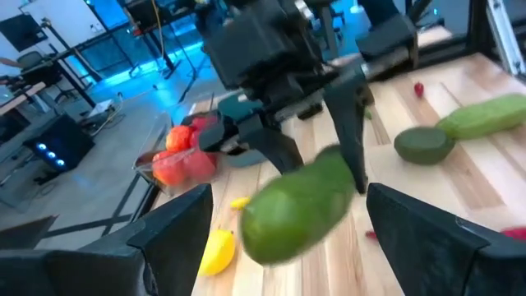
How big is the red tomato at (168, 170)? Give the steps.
True span ≈ 7.0 cm
Edge pixels: (168, 151), (168, 185)
Span in the image = 185 - 151 = 34 px
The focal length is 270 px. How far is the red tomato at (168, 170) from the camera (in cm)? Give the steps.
Depth = focal length · true span / span in the image = 270 · 7.0 / 34 = 55.6 cm
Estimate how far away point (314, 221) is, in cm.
11.9
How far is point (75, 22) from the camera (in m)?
4.427
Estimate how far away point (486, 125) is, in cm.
38.5
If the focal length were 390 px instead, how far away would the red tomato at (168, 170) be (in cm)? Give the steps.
Depth = focal length · true span / span in the image = 390 · 7.0 / 34 = 80.3 cm
